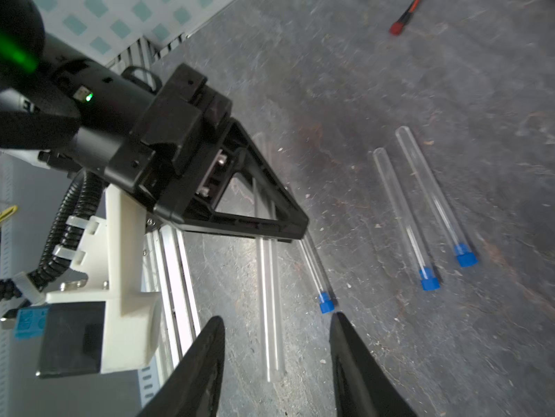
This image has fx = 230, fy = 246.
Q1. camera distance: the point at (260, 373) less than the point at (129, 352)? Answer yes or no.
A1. no

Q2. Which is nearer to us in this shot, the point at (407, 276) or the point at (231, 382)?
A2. point at (407, 276)

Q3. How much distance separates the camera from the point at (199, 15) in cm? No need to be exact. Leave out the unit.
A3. 49

